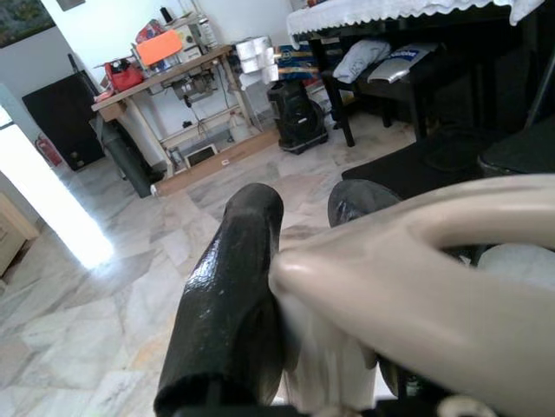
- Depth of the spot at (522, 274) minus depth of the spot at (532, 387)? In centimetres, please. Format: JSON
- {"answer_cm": 93.5}
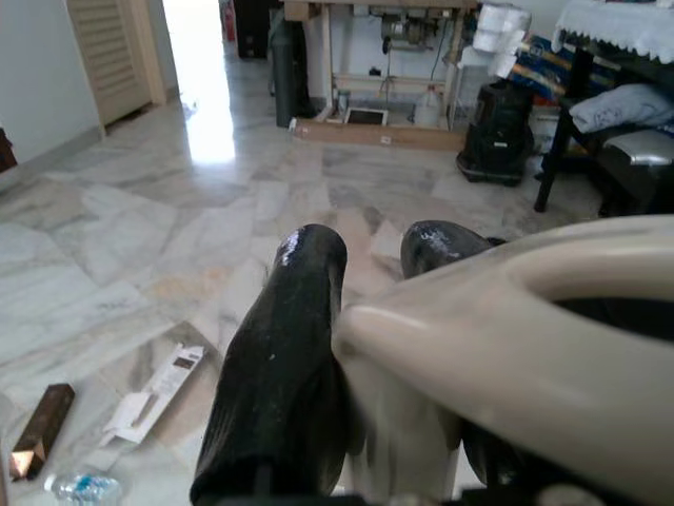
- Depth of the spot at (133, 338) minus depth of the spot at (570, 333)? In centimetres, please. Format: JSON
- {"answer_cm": 108.2}
